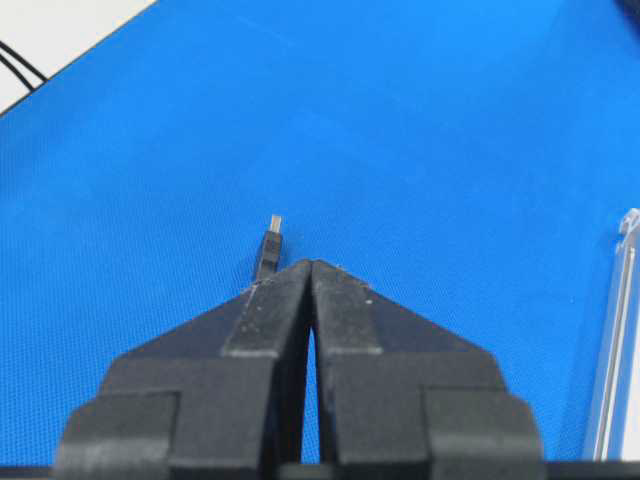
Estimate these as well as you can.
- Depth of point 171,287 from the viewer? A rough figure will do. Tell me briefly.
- I'd estimate 255 millimeters.
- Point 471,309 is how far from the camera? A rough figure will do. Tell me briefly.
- Approximately 279 millimeters.
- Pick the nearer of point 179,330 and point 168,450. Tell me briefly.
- Point 168,450 is nearer the lens.
